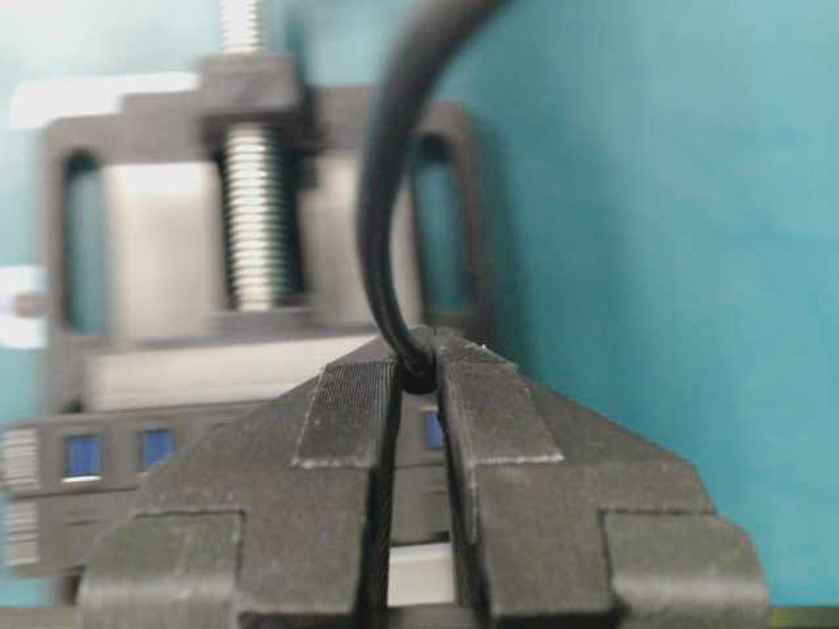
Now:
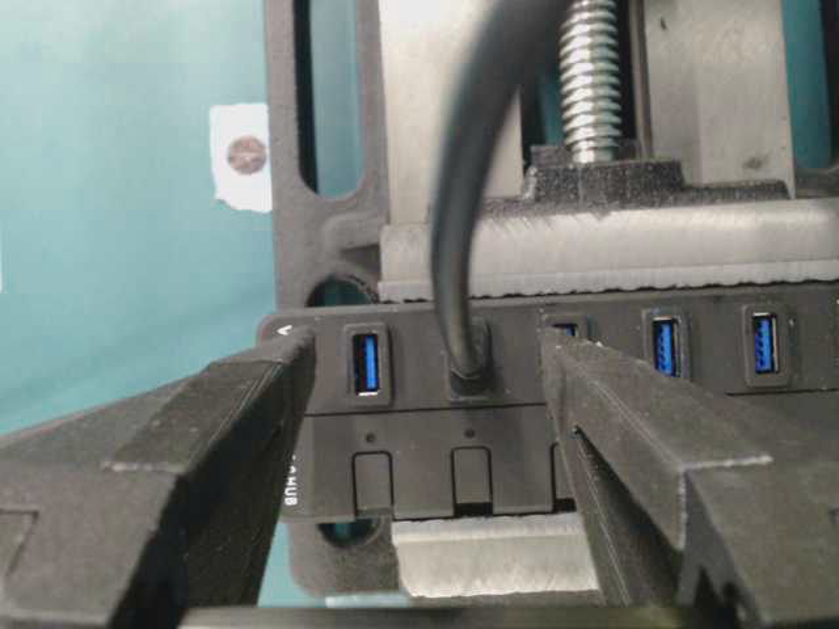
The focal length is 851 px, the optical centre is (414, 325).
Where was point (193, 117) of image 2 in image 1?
out of view
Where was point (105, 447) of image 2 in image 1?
on the gripper
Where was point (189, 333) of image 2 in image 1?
out of view
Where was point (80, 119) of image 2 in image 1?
out of view
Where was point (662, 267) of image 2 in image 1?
[297, 383]
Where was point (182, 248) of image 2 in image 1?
out of view
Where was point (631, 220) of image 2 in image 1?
[274, 350]
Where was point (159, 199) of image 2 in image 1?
out of view
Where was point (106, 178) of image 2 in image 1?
out of view
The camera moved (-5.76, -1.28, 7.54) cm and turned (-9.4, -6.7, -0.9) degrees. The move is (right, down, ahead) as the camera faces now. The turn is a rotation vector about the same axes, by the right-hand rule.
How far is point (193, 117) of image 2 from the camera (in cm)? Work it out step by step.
In image 1: out of view, so can't triangulate
Estimated depth ≈ 23.9 cm
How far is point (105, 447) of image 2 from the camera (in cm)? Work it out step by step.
In image 1: it moves with the camera, so can't triangulate
Estimated depth ≈ 9.2 cm
